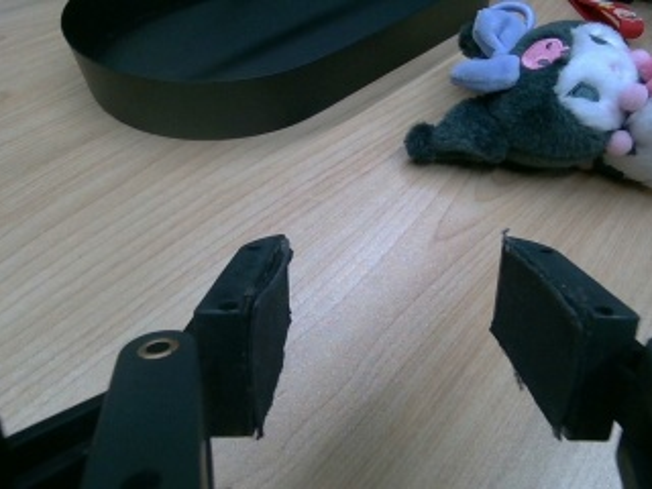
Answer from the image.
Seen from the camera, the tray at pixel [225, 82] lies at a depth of 19cm.
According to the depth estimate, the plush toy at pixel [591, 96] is 17cm from the camera.
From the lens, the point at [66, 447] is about 6cm away.
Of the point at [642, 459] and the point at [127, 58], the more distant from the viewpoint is the point at [127, 58].
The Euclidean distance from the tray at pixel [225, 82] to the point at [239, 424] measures 16cm.
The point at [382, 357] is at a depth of 15cm.
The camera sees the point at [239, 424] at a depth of 8cm.
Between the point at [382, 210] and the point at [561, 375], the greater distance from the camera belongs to the point at [382, 210].
